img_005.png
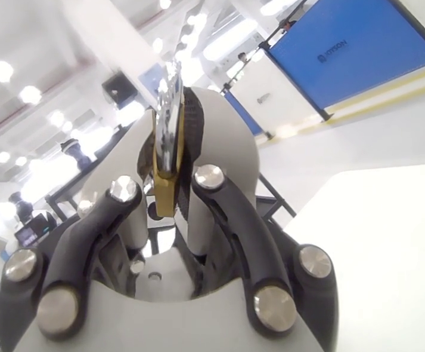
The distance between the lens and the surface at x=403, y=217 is 0.46 m.
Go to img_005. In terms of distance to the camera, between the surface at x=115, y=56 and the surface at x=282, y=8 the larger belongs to the surface at x=282, y=8.
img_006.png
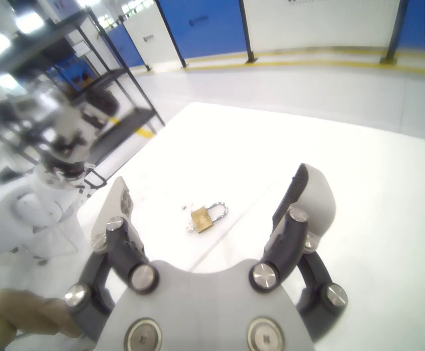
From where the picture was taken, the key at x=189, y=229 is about 0.33 m away.
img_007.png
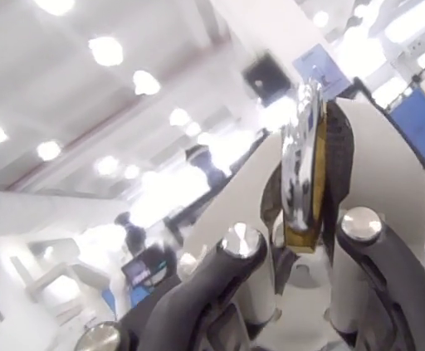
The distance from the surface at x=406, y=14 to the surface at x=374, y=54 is 0.75 m.
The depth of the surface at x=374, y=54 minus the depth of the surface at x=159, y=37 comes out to 0.78 m.
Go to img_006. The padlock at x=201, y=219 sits 0.32 m from the camera.
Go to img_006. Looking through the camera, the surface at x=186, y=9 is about 2.10 m away.
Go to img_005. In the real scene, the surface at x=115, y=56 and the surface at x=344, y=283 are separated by 2.66 m, point to point.
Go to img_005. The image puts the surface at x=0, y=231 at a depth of 5.22 m.
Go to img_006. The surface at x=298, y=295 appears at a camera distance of 0.21 m.
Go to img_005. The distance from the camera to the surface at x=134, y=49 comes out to 2.54 m.
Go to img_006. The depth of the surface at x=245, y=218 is 0.30 m.
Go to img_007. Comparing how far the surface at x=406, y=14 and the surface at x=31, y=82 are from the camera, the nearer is the surface at x=31, y=82.
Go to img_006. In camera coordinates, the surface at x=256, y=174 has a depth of 0.35 m.
